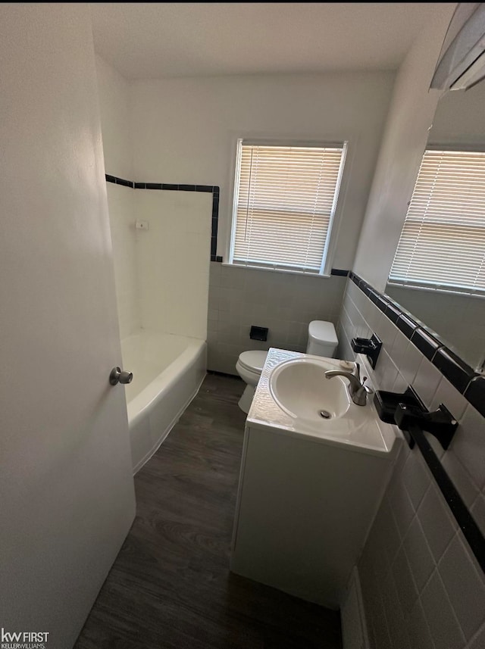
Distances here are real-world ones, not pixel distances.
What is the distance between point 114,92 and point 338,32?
149 cm

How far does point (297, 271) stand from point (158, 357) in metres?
1.45

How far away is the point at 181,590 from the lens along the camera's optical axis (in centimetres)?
108

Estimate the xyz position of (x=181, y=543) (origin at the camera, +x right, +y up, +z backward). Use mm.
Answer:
(-283, -1016, -1223)

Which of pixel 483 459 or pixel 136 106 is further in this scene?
pixel 136 106

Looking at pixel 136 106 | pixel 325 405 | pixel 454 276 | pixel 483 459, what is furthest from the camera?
pixel 136 106

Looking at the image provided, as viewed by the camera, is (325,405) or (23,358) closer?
(23,358)

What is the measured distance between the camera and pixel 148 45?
155 centimetres

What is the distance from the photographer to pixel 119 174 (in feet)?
6.65

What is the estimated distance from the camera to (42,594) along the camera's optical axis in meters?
0.73

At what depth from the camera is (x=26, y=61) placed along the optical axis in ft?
1.71

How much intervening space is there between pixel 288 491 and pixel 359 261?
151 cm

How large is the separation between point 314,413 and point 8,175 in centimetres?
122

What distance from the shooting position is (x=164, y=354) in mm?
2420

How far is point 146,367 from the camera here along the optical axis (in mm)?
2355

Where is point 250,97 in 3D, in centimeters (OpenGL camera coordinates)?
(6, 157, -182)

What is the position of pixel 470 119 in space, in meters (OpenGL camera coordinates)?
(0.69, 0.62, -0.80)

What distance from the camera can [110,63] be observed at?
178 cm

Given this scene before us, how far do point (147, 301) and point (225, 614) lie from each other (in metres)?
2.20

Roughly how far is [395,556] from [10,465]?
40.4 inches

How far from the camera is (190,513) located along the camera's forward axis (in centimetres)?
134

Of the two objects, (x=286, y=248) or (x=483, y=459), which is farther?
(x=286, y=248)

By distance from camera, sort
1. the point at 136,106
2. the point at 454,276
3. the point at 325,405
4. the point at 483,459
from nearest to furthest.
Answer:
1. the point at 483,459
2. the point at 454,276
3. the point at 325,405
4. the point at 136,106
